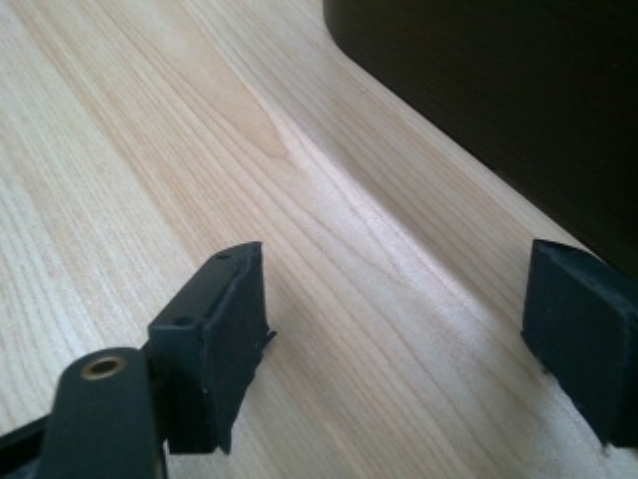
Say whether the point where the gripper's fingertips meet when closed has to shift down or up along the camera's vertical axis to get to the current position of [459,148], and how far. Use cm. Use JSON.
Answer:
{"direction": "up", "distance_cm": 3.7}

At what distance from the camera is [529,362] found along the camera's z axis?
0.10m

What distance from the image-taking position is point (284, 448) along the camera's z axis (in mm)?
93

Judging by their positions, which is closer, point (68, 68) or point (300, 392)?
point (300, 392)

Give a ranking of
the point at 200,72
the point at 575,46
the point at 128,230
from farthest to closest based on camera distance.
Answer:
the point at 200,72 > the point at 128,230 > the point at 575,46

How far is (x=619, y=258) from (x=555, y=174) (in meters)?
0.03

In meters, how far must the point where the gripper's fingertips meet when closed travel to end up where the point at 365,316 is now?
0.01

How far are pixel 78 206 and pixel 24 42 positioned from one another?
8.7 cm

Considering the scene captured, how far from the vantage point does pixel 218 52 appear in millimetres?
162

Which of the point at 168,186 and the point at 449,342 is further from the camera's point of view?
the point at 168,186

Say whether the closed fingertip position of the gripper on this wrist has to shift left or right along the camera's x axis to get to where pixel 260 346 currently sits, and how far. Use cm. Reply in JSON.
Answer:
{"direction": "left", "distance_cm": 3.2}

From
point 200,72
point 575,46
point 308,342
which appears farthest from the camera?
point 200,72

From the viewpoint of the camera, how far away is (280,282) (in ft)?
0.37

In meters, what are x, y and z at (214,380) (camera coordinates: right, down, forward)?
(-0.015, 0.021, 0.066)

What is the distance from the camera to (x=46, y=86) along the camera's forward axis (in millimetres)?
158

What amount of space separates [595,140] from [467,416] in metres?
0.07

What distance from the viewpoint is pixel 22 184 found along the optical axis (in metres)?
0.14

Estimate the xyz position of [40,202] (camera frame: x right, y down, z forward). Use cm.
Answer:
(-8.0, -1.1, 13.2)

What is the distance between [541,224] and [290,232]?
0.228 ft

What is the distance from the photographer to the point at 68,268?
0.12 m

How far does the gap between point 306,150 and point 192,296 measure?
74 millimetres

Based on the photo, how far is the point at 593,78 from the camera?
0.272ft

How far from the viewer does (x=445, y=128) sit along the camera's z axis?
132mm

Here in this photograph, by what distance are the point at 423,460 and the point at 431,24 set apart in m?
0.11

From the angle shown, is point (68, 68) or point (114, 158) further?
point (68, 68)

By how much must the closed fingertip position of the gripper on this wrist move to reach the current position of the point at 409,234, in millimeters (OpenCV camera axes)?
(5, -10, 6)

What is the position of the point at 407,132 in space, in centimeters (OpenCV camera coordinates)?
(2.8, -3.4, 13.6)
